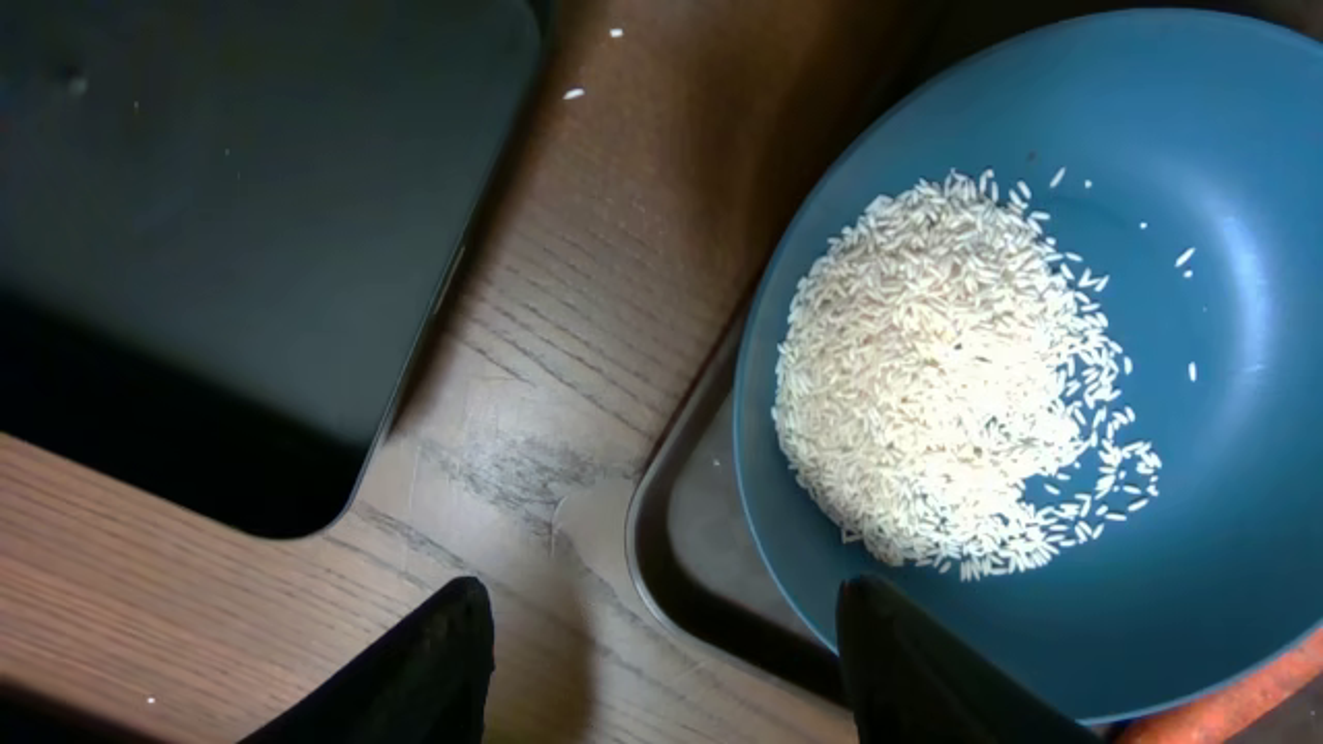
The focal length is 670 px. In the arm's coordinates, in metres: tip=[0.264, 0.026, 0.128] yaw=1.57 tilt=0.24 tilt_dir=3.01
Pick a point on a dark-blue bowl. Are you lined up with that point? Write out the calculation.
Dark-blue bowl: at (1160, 100)
Where the gripper would land: (650, 384)
Gap right in the image ≈ 0.142 m
Gap up in the image ≈ 0.090 m
Image right, in the arm's axes = (cos(yaw), sin(yaw)) = (cos(1.57), sin(1.57)) = (0.001, 1.000)
Image up, in the arm's axes = (-sin(yaw), cos(yaw)) = (-1.000, 0.001)
Move = gap right × image right + gap up × image up = 0.142 × (0.001, 1.000) + 0.090 × (-1.000, 0.001) = (-0.090, 0.142) m
Goal = tip + move = (0.264, 0.026) + (-0.090, 0.142) = (0.174, 0.168) m
Distance to move = √((-0.090)² + 0.142²) = 0.168 m
Lined up (within 0.02 m)? 0.168 ≥ 0.02, so no
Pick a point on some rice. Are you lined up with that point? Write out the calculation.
Rice: at (943, 339)
Where the gripper would land: (650, 384)
Gap right in the image ≈ 0.093 m
Gap up in the image ≈ 0.019 m
Image right, in the arm's axes = (cos(yaw), sin(yaw)) = (cos(1.57), sin(1.57)) = (0.001, 1.000)
Image up, in the arm's axes = (-sin(yaw), cos(yaw)) = (-1.000, 0.001)
Move = gap right × image right + gap up × image up = 0.093 × (0.001, 1.000) + 0.019 × (-1.000, 0.001) = (-0.019, 0.093) m
Goal = tip + move = (0.264, 0.026) + (-0.019, 0.093) = (0.245, 0.119) m
Distance to move = √((-0.019)² + 0.093²) = 0.095 m
Lined up (within 0.02 m)? 0.095 ≥ 0.02, so no
